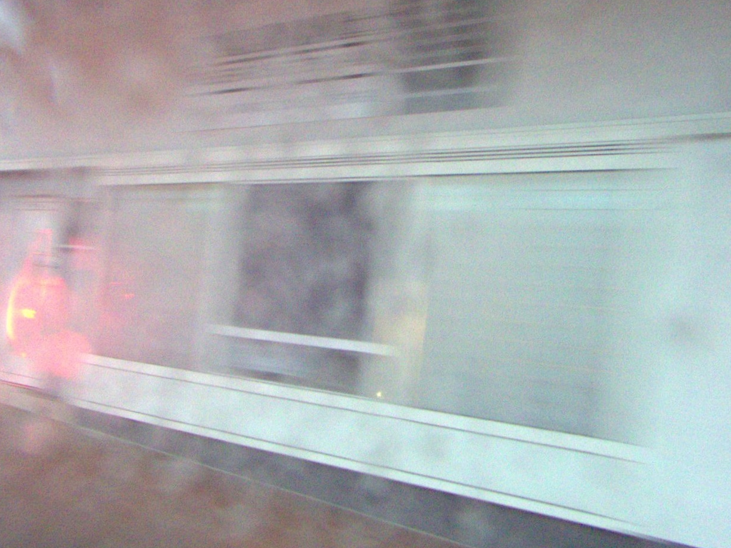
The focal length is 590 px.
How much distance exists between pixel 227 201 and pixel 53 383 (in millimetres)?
2835

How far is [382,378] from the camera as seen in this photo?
431 cm

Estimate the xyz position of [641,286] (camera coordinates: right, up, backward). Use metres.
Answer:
(1.70, -0.08, -3.78)

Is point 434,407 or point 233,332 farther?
point 233,332

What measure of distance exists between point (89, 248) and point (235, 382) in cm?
223

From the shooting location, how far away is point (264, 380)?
4.78 m

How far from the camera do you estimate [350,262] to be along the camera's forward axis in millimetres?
4668

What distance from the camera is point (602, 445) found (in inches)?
145

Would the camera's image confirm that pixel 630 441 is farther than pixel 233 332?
No

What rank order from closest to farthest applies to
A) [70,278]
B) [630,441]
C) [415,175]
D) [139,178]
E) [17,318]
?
[630,441]
[415,175]
[139,178]
[70,278]
[17,318]

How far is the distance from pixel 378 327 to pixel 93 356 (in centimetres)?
302

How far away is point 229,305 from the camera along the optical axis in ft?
16.5

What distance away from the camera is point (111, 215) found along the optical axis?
5797mm

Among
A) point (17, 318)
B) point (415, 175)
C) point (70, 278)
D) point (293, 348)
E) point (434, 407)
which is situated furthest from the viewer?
point (17, 318)

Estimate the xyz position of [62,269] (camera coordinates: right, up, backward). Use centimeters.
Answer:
(-324, 5, -610)

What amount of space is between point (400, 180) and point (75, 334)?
3773mm

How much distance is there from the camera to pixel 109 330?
18.5 ft

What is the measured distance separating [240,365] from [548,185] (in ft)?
9.11

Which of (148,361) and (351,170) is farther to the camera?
(148,361)

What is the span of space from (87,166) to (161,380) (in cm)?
240

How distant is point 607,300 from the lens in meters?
3.86

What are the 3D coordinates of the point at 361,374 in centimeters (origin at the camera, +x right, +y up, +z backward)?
(-3, -74, -447)

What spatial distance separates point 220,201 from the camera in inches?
207
